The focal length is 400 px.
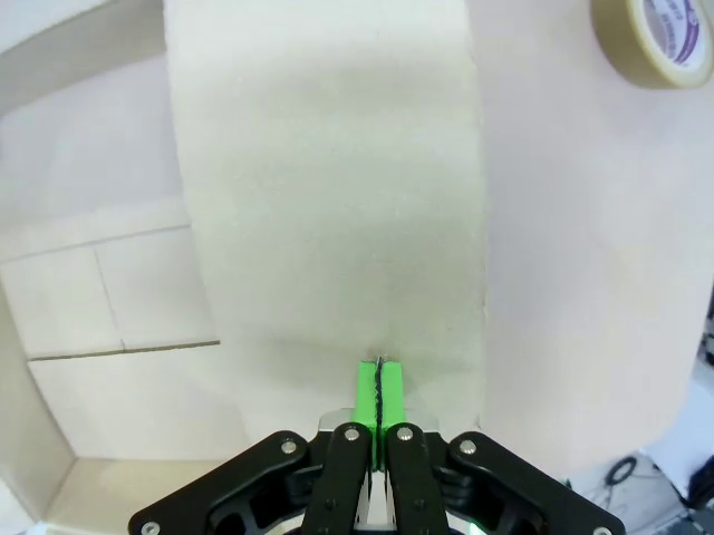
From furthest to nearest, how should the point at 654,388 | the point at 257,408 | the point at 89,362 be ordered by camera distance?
the point at 654,388, the point at 89,362, the point at 257,408

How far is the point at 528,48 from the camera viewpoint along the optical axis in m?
0.24

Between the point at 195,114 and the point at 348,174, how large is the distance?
0.224 feet

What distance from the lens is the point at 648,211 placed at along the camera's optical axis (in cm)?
29.3

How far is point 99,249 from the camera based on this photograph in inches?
10.46

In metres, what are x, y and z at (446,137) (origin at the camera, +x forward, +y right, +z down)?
(0.149, 0.034, -0.054)

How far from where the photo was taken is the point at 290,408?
191 millimetres

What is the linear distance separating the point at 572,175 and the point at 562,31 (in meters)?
0.12

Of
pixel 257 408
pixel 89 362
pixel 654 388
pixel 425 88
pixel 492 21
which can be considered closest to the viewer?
pixel 425 88

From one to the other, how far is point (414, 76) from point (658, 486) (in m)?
3.20

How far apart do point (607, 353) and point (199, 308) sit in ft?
1.20

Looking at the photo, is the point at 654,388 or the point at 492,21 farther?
the point at 654,388

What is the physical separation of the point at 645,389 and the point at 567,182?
0.876 ft

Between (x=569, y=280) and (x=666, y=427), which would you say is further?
(x=666, y=427)

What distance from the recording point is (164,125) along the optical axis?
0.798 feet

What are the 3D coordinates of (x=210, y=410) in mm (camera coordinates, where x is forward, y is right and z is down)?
(315, -125, 113)

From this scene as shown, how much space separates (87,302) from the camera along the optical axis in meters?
0.28

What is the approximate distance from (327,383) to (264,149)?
10.9cm

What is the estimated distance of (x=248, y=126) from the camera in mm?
149

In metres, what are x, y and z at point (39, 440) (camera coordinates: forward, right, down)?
(0.277, -0.304, 0.156)

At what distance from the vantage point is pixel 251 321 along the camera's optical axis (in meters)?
0.18

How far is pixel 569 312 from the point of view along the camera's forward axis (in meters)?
0.32

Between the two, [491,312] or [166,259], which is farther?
[491,312]
